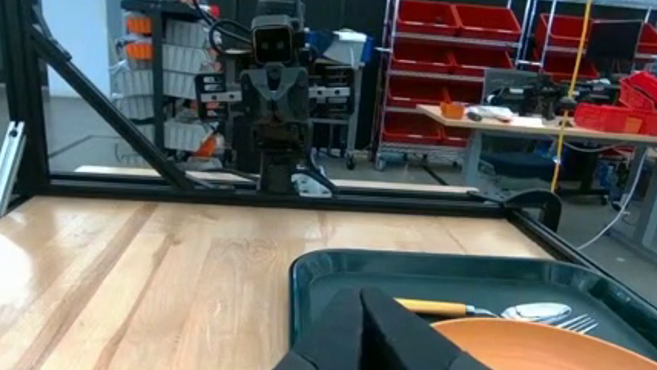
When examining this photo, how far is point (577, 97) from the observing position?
320.6cm

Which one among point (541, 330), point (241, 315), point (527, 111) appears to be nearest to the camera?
point (541, 330)

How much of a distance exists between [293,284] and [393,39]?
4724 mm

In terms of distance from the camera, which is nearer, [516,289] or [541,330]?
[541,330]

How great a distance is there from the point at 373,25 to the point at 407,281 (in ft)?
15.57

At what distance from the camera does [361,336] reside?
0.260 ft

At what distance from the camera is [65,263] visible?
1.708 feet

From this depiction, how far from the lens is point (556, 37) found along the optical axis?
510.7cm

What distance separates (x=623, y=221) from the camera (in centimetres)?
380.8

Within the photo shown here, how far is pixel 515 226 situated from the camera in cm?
78.0

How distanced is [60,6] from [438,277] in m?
5.76

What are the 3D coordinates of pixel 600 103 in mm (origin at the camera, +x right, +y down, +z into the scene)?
(1726, -510, 3263)

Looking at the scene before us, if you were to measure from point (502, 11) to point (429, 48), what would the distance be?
2.571 feet

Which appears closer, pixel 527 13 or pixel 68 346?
pixel 68 346

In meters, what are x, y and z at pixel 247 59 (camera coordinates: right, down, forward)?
(-0.099, -0.152, 0.616)

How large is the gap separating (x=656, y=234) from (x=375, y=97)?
266.5cm

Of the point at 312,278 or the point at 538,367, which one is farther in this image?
the point at 312,278

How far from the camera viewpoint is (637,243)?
343.2 centimetres

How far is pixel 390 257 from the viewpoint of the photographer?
568 millimetres

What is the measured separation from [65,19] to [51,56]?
5.31m

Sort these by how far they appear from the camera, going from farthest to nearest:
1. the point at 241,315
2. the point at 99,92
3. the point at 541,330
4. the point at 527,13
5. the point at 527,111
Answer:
1. the point at 527,13
2. the point at 527,111
3. the point at 99,92
4. the point at 241,315
5. the point at 541,330

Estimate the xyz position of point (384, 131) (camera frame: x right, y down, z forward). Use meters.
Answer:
(0.551, -0.526, 5.045)

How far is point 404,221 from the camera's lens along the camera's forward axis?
752mm
